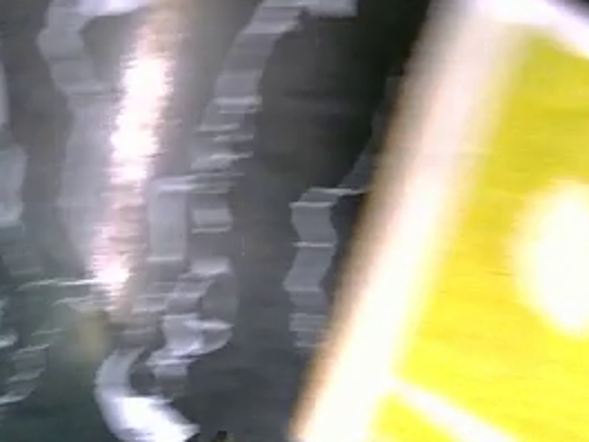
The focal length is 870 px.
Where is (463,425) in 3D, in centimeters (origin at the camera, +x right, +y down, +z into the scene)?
(4.5, 5.4, 22.5)

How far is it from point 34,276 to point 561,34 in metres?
0.139

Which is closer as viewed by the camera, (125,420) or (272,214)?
(272,214)

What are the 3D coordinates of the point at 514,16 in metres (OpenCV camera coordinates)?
(0.048, -0.045, 0.193)

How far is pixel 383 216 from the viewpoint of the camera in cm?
21.2

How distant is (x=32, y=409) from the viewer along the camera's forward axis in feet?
0.778

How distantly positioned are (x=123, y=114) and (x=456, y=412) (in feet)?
0.363

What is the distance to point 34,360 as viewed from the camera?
23.3cm

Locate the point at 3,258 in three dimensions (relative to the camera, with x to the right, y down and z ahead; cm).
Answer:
(-7.0, 1.0, 22.5)

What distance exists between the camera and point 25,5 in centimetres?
20.8

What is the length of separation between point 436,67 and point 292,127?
0.118 feet

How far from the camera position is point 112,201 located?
21.9cm

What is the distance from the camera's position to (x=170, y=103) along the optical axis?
21.0 cm

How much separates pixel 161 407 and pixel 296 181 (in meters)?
0.072

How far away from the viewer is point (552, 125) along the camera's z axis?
0.645 feet

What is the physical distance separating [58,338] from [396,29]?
0.375ft

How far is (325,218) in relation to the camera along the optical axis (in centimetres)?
21.4

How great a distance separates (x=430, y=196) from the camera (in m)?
0.209

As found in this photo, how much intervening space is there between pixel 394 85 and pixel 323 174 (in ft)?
0.087
